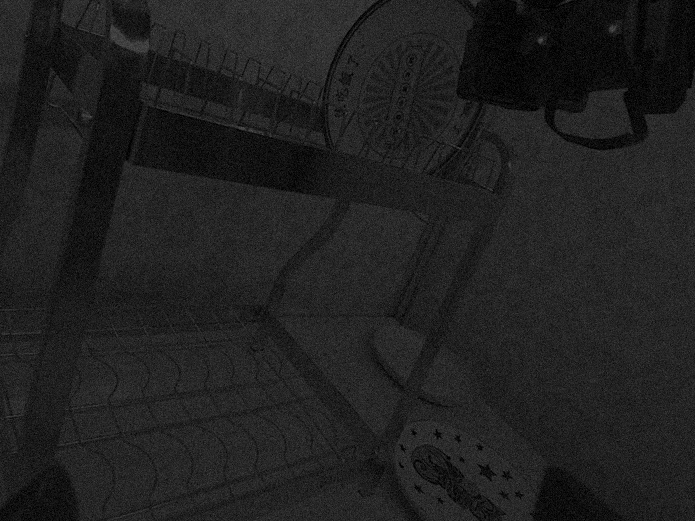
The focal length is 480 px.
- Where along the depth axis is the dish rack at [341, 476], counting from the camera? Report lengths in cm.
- Approx. 52cm
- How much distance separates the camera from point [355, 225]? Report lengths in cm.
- Approx. 94cm
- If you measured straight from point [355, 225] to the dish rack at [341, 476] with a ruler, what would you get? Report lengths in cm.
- Approx. 50cm
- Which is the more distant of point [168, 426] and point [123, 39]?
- Point [168, 426]
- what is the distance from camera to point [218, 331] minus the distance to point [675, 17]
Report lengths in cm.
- Approx. 48cm
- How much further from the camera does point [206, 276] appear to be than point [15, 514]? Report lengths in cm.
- Approx. 71cm
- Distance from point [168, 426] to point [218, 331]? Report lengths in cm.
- Approx. 21cm
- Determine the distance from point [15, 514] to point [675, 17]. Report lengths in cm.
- Approx. 33cm
